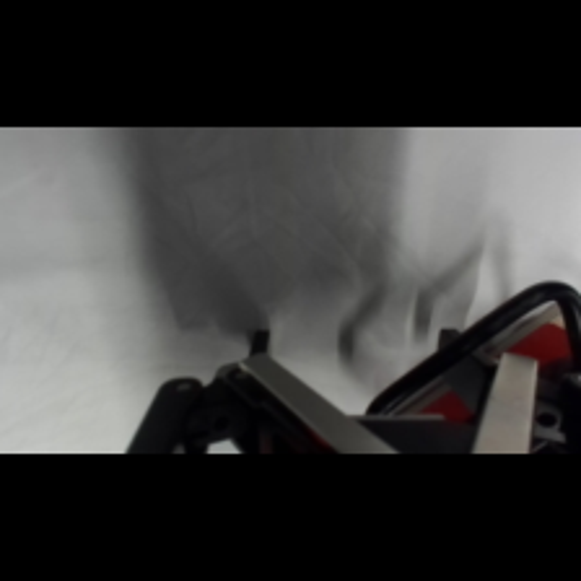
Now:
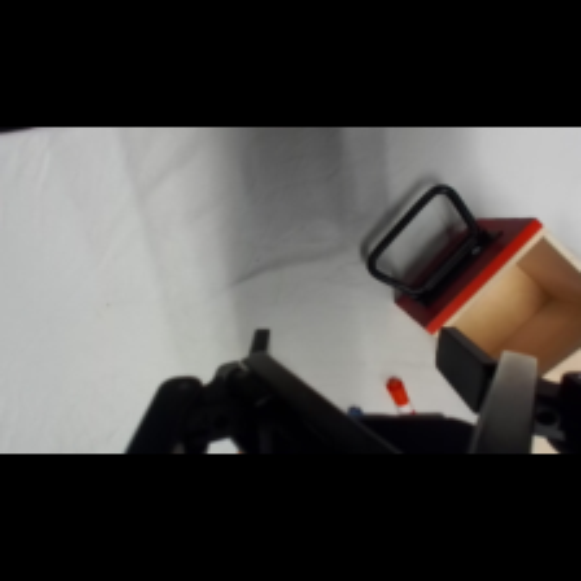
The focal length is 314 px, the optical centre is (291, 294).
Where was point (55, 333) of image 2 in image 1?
out of view
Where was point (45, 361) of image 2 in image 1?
out of view
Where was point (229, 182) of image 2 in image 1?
out of view
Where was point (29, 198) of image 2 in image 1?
out of view
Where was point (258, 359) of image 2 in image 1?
on the gripper
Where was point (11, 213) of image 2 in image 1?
out of view
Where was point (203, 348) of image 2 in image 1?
out of view
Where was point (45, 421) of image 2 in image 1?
out of view
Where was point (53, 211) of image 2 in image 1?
out of view
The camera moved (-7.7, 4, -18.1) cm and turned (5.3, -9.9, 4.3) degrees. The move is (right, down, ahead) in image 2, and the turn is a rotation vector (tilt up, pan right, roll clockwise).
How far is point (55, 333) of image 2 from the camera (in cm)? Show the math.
Match in image 1: out of view, so can't triangulate
Depth ≈ 32.1 cm
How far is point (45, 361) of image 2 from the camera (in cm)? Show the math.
Match in image 1: out of view, so can't triangulate
Depth ≈ 32.9 cm
